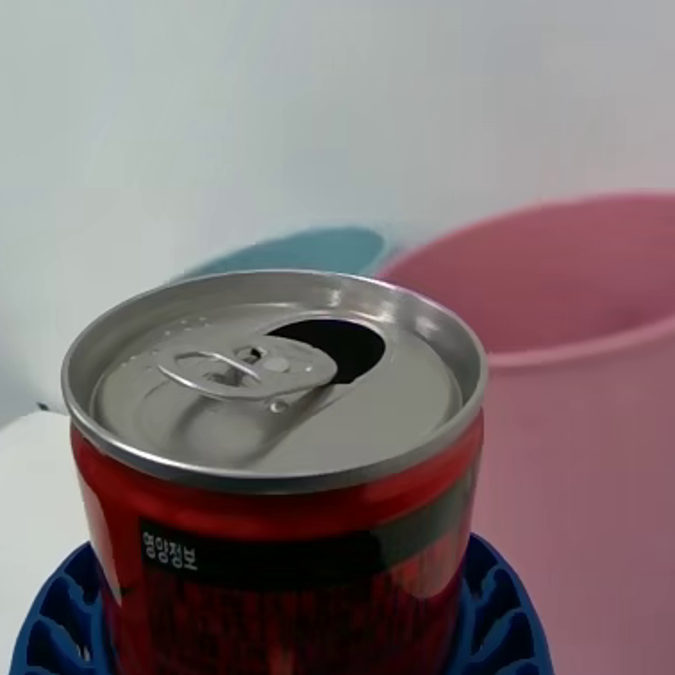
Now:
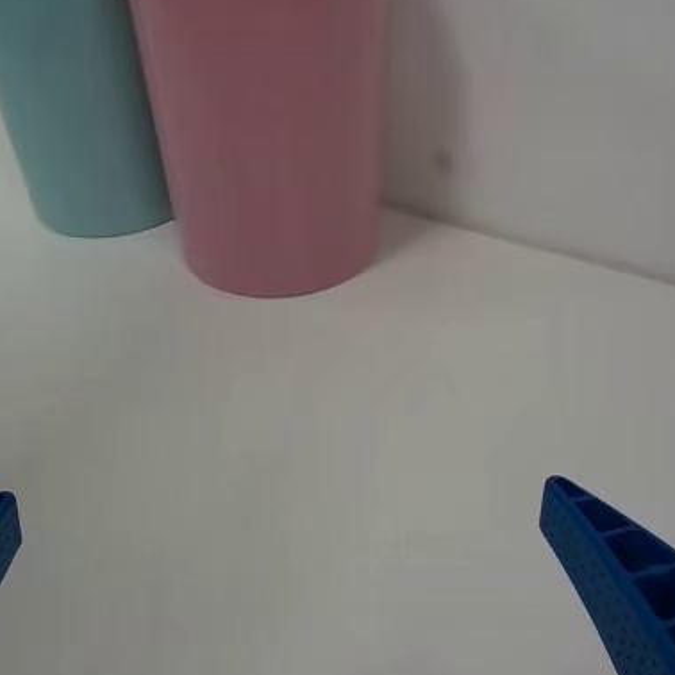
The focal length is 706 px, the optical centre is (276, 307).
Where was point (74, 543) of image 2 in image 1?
out of view
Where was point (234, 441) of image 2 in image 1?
out of view
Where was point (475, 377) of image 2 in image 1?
out of view
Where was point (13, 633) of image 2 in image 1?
out of view
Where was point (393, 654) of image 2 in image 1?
out of view
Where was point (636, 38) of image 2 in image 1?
out of view
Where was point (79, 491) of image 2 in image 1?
out of view
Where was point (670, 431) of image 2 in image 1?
out of view
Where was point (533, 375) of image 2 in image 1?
out of view
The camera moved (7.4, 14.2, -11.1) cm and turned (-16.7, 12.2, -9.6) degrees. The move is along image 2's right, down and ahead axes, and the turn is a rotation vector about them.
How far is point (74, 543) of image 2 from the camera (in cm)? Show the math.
Same point in image 1: out of view, so can't triangulate
Depth ≈ 33.4 cm
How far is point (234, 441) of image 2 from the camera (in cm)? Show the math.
Same point in image 1: out of view, so can't triangulate
Depth ≈ 37.8 cm
